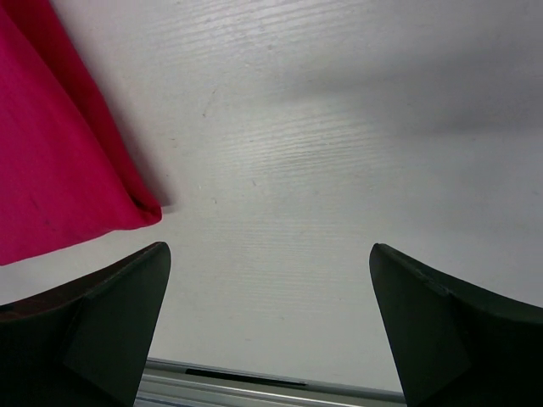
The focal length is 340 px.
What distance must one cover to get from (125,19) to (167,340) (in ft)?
1.089

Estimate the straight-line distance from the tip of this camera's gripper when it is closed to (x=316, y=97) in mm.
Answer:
100

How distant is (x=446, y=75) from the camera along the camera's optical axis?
174mm

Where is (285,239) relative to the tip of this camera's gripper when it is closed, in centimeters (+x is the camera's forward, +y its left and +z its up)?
(11.2, -1.5, -1.0)

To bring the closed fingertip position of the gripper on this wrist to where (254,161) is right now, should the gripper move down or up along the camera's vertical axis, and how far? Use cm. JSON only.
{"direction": "up", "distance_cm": 4.7}

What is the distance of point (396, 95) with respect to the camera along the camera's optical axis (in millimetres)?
186

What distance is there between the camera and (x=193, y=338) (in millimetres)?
372

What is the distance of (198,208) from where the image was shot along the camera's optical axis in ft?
0.885

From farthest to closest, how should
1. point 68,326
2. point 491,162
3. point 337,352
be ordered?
1. point 337,352
2. point 491,162
3. point 68,326

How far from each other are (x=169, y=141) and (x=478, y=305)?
0.721 ft

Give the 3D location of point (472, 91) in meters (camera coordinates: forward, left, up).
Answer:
(0.174, -0.107, 0.058)

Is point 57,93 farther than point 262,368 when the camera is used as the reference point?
No

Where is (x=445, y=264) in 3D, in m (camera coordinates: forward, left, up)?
(0.233, -0.124, -0.044)

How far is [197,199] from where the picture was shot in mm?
266

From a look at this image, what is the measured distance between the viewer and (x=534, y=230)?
203mm

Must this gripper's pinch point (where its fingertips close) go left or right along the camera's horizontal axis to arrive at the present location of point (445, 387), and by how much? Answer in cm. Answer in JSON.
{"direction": "right", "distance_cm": 4.7}

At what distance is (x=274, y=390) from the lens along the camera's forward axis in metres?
0.391

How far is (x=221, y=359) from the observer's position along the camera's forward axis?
377mm

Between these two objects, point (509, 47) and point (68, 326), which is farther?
point (509, 47)

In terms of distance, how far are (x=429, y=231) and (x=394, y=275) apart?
124mm

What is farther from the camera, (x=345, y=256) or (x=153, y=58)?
(x=345, y=256)

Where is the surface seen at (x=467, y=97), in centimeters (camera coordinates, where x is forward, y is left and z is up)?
(17.6, -10.5, 5.6)

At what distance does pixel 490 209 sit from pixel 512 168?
0.028 metres

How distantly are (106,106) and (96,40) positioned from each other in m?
0.044

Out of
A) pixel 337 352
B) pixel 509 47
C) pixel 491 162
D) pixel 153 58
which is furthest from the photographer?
pixel 337 352

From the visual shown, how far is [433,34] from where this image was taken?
16.6cm

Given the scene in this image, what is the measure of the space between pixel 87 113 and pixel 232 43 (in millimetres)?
120
